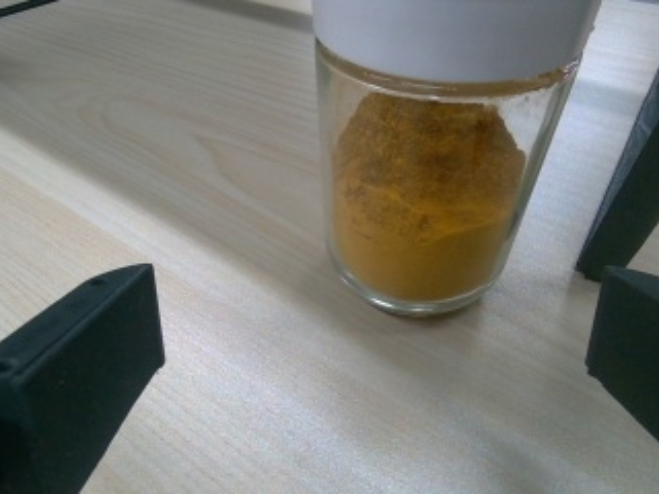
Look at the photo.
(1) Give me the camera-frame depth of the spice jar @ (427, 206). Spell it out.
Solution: thirteen centimetres
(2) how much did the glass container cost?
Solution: i can't tell its price from the photo.
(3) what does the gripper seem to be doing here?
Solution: it looks like it's lining up with a jar of powder, maybe to grab it.
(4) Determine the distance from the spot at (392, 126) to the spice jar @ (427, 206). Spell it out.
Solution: three centimetres
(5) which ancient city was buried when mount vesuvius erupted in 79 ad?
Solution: pompeii was buried by that eruption, along with nearby towns like herculaneum.
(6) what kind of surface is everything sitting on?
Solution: it's a light surface with a wood grain look.
